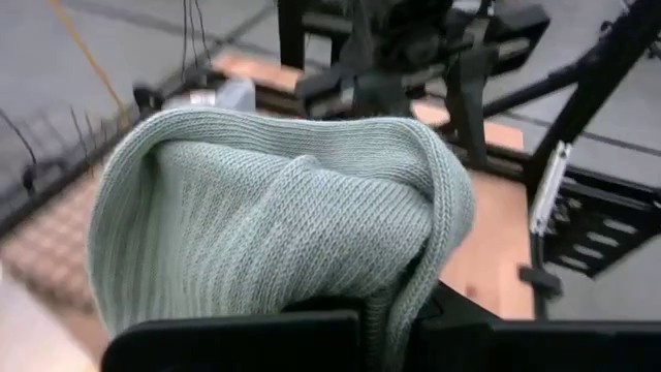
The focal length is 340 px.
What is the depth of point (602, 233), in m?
0.631
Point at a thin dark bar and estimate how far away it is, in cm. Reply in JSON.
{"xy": [621, 48], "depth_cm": 43.6}
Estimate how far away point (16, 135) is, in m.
1.814
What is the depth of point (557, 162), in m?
0.557
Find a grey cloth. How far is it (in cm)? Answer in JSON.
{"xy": [264, 212], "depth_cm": 7.2}
